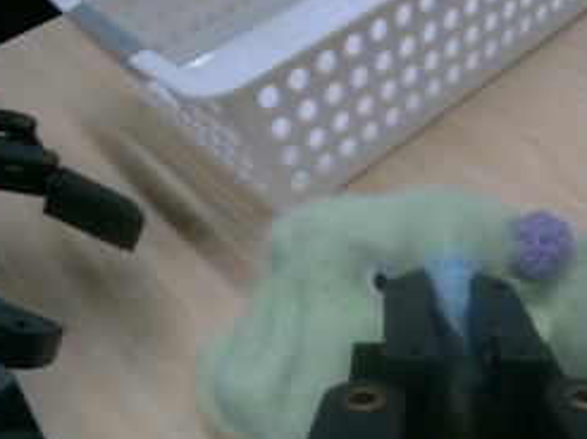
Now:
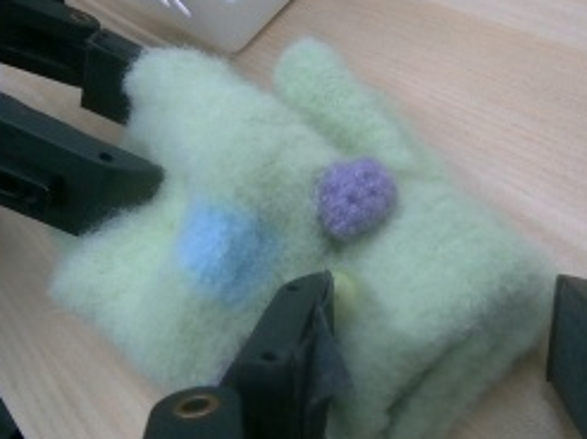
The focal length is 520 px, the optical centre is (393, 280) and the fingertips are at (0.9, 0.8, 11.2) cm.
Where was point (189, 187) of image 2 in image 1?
[303, 376]
